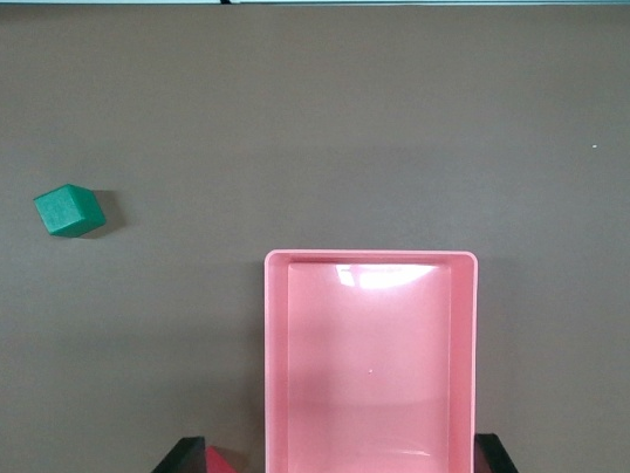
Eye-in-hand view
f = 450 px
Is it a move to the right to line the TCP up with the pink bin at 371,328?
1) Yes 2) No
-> 1)
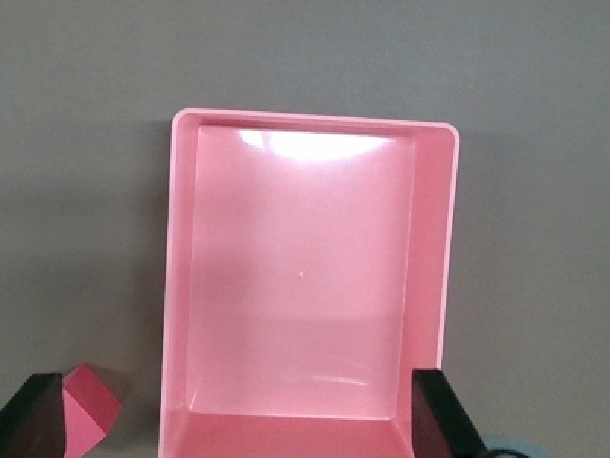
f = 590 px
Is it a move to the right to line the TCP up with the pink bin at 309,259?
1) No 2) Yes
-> 2)
